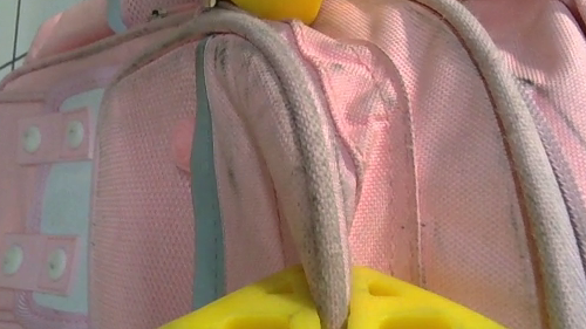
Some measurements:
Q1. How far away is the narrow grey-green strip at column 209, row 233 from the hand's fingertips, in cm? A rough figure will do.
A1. Estimated at 4 cm.

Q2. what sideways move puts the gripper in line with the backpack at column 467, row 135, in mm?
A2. Should be 32 mm to the right.

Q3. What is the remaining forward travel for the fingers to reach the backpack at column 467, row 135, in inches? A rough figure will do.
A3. That'd be 1 in.

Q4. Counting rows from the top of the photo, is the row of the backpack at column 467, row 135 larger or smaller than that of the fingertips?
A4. The row number is smaller for the backpack at column 467, row 135.

